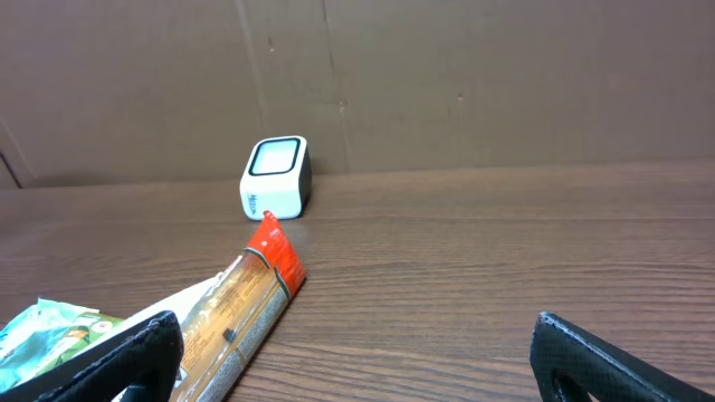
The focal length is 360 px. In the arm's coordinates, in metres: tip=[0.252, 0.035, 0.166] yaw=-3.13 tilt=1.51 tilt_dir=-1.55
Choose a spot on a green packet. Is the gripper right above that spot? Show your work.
Green packet: at (93, 324)
Going straight down, the gripper lands: below the image
Offset right in the image: about -0.253 m
Offset up in the image: about 0.161 m
Image right, in the arm's axes = (cos(yaw), sin(yaw)) = (cos(-3.13), sin(-3.13)) = (-1.000, -0.012)
Image up, in the arm's axes = (-sin(yaw), cos(yaw)) = (0.012, -1.000)
Move = offset right * image right + offset up * image up = -0.253 * (-1.000, -0.012) + 0.161 * (0.012, -1.000) = (0.255, -0.158) m
Target = tip + move = (0.252, 0.035) + (0.255, -0.158) = (0.507, -0.123) m
Distance to move = sqrt(0.255^2 + (-0.158)^2) = 0.300 m
Lined up (within 0.02 m)? 0.300 >= 0.02, so no
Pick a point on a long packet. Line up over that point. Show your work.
Long packet: at (235, 314)
Going straight down, the gripper lands: below the image
Offset right in the image: about -0.119 m
Offset up in the image: about 0.154 m
Image right, in the arm's axes = (cos(yaw), sin(yaw)) = (cos(-3.13), sin(-3.13)) = (-1.000, -0.012)
Image up, in the arm's axes = (-sin(yaw), cos(yaw)) = (0.012, -1.000)
Move = offset right * image right + offset up * image up = -0.119 * (-1.000, -0.012) + 0.154 * (0.012, -1.000) = (0.121, -0.153) m
Target = tip + move = (0.252, 0.035) + (0.121, -0.153) = (0.373, -0.118) m
Distance to move = sqrt(0.121^2 + (-0.153)^2) = 0.195 m
Already lined up (within 0.02 m)? 0.195 >= 0.02, so no
